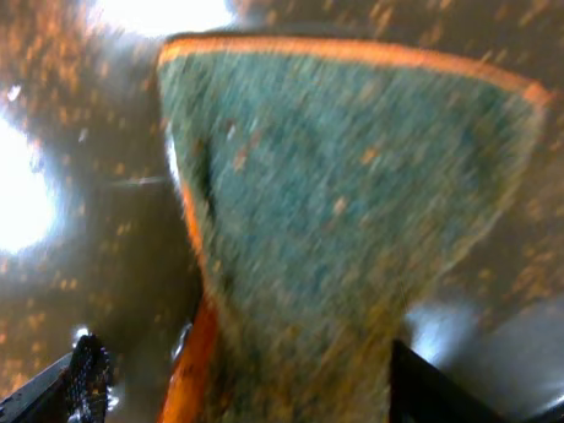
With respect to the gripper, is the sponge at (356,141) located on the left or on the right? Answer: right
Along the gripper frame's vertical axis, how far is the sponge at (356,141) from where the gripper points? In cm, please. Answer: 5.1 cm up
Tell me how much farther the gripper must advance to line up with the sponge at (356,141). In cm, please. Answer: 1.1 cm
